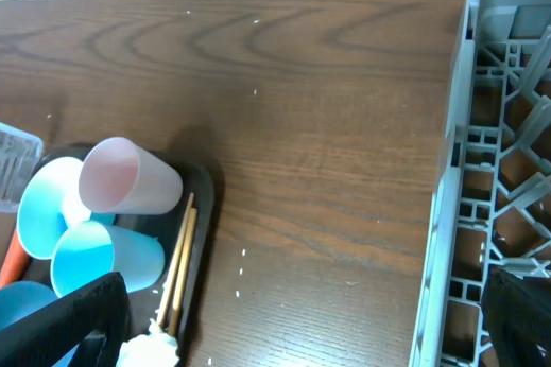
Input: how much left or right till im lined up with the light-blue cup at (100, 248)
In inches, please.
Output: left: 8.3 inches
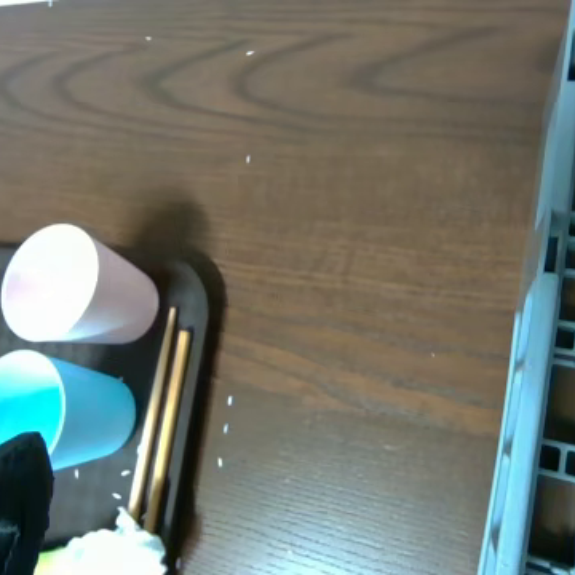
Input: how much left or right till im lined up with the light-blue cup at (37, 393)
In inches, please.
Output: left: 7.7 inches
